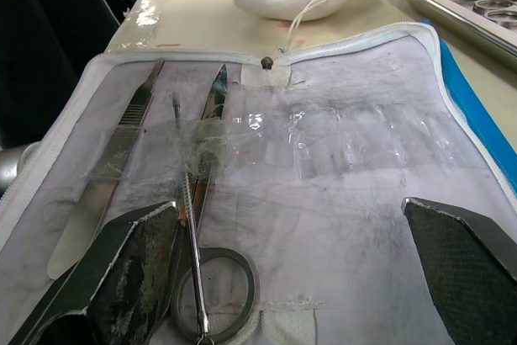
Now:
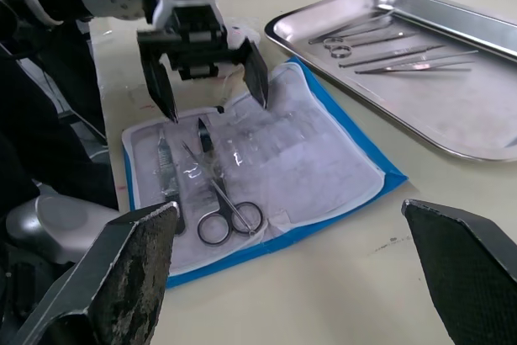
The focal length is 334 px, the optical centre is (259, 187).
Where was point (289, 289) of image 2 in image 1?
out of view
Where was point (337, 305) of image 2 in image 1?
out of view
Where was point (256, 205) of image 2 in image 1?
[249, 267]
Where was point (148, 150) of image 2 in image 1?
[116, 94]
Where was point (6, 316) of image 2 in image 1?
out of view
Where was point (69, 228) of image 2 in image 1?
hidden
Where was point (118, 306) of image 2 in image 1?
on the gripper
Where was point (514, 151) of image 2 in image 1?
out of view
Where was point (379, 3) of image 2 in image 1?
out of view
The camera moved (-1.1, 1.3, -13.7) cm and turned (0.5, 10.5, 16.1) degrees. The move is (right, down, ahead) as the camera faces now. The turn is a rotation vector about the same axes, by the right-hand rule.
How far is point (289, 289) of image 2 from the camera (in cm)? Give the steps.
In image 1: out of view, so can't triangulate
Estimated depth ≈ 19.0 cm
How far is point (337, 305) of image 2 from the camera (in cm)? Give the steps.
In image 1: out of view, so can't triangulate
Estimated depth ≈ 18.2 cm
